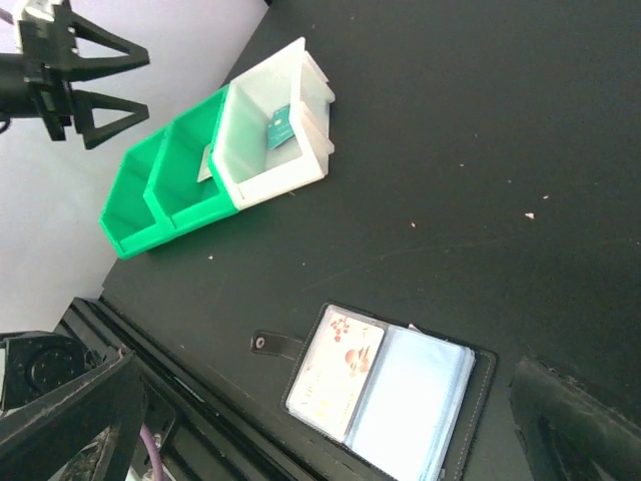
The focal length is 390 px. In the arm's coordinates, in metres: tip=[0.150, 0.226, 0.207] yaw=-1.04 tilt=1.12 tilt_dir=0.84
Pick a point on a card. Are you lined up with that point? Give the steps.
Card: pixel (328, 386)
Spot straight below the gripper: (505, 448)
Offset right in the picture ≈ -0.121 m
Offset up in the picture ≈ 0.050 m
Picture right, in the arm's axes = (cos(yaw), sin(yaw)) = (cos(-1.04), sin(-1.04)) = (0.506, -0.862)
Picture up, in the arm's axes = (-sin(yaw), cos(yaw)) = (0.862, 0.506)
Move = offset right × picture right + offset up × picture up = -0.121 × (0.506, -0.862) + 0.050 × (0.862, 0.506) = (-0.018, 0.130) m
Target = tip + move = (0.150, 0.226) + (-0.018, 0.130) = (0.132, 0.356) m
Distance to move = √((-0.018)² + 0.130²) = 0.131 m
Lined up (within 0.02 m)? 0.131 ≥ 0.02, so no
